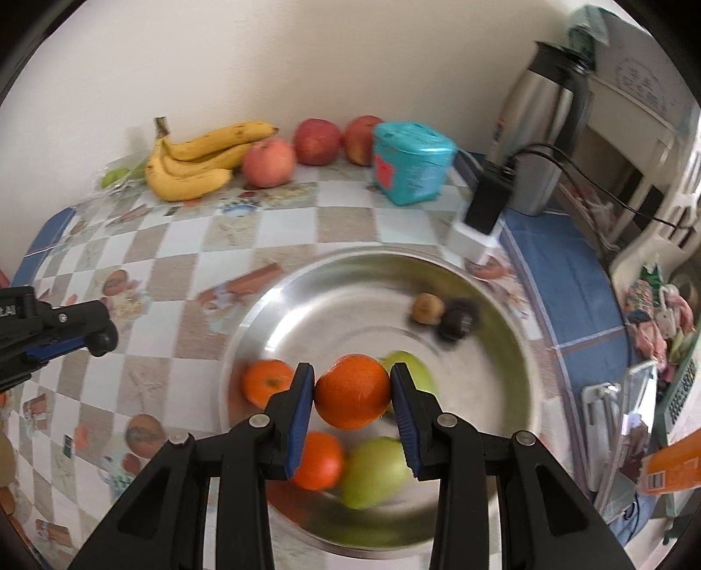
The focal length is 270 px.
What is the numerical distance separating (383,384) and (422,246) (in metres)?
0.202

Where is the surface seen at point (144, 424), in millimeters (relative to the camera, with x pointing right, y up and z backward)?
(-177, -106, -165)

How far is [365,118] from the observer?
12.84 inches

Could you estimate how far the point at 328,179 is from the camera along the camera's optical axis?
34.1 centimetres

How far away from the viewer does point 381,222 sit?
0.293 metres

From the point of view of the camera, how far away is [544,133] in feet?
0.779

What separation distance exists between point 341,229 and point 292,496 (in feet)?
0.828

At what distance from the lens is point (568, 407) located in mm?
177

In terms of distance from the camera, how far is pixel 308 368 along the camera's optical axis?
0.369 ft

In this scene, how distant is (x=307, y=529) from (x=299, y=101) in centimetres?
51.8

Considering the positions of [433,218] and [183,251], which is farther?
[433,218]

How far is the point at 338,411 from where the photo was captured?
0.106m

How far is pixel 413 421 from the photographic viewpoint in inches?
3.08

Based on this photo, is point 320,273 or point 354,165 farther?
point 354,165

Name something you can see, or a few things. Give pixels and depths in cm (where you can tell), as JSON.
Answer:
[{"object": "tablecloth", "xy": [184, 245], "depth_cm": 27.1}, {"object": "green pear", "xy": [414, 373]}, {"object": "orange", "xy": [353, 390], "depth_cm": 10.6}]

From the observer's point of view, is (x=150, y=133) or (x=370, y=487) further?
(x=150, y=133)

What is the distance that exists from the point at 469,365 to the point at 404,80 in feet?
1.413

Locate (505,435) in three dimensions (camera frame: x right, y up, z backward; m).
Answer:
(0.118, -0.100, -0.159)
